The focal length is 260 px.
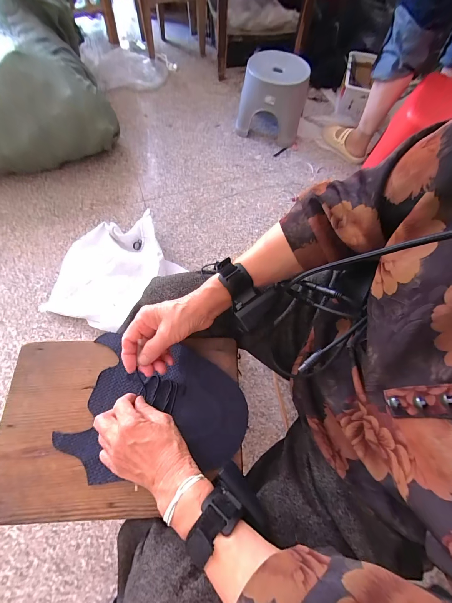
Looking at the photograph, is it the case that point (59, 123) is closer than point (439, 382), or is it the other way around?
point (439, 382)

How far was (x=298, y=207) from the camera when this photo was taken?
1.129 feet

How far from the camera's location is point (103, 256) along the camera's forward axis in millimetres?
886

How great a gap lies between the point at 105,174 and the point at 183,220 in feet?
1.342

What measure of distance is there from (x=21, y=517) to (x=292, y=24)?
6.488 ft

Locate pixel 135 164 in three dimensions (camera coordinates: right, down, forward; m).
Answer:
(-0.391, -0.589, 1.134)

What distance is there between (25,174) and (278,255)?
4.021ft

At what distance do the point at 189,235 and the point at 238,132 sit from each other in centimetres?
59.1

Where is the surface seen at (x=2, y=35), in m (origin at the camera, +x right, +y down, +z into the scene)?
(-0.694, -0.822, 0.818)

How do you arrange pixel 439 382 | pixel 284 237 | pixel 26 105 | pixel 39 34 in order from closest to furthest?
pixel 439 382 → pixel 284 237 → pixel 26 105 → pixel 39 34

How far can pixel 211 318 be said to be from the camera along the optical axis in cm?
35.2

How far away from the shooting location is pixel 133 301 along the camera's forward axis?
0.805 metres

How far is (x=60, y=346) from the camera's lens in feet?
1.340

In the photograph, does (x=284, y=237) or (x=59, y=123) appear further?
(x=59, y=123)

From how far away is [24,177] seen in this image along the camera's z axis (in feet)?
3.498

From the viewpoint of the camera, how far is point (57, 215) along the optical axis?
1002 mm

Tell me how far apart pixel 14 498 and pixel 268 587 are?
320 millimetres

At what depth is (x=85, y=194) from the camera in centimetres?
105.2

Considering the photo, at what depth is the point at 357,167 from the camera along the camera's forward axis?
3.862 feet

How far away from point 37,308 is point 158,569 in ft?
2.717

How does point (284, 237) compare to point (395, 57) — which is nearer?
point (284, 237)

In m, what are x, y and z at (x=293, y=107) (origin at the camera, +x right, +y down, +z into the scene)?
(0.287, -0.819, 1.115)

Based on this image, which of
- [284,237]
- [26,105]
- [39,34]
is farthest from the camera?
[39,34]
